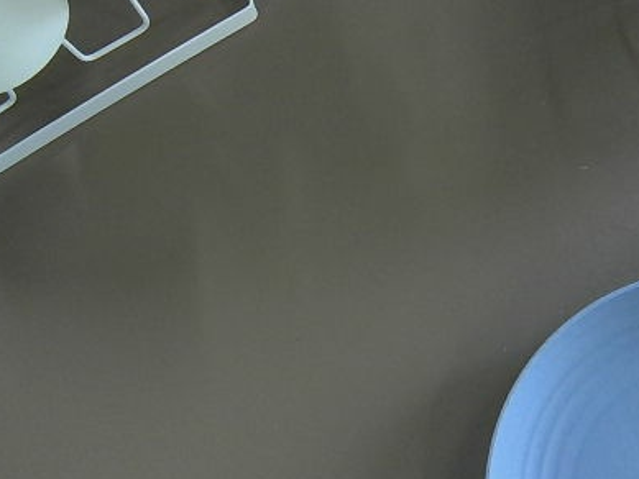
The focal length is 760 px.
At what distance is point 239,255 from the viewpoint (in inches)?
16.64

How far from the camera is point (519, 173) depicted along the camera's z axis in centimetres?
41.5

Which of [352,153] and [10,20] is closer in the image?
[10,20]

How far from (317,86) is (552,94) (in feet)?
0.432

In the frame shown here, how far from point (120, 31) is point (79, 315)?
0.555ft

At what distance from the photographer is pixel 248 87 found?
1.461 ft

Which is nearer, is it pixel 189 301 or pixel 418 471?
pixel 418 471

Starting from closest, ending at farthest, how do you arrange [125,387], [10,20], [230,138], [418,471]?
[10,20]
[418,471]
[125,387]
[230,138]

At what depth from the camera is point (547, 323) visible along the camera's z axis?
0.395 meters

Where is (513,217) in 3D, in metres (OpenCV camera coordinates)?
(0.105, -0.012, 0.410)

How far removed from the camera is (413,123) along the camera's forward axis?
1.406ft

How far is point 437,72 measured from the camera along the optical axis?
1.424ft

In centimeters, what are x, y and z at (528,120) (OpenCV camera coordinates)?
(11.5, -6.6, 42.1)

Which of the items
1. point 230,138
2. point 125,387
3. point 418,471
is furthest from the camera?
point 230,138

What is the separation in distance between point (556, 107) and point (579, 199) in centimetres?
5.4

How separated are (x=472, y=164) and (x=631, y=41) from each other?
0.114 metres

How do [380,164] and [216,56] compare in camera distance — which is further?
[216,56]

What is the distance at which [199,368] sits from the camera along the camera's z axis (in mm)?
410

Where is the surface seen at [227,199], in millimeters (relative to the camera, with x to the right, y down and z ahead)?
(-51, -22, 431)

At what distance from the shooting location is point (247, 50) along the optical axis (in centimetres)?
45.1

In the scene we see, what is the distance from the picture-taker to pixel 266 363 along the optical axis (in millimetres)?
407

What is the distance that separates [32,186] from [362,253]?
0.194m

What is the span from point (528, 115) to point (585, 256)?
0.085 meters
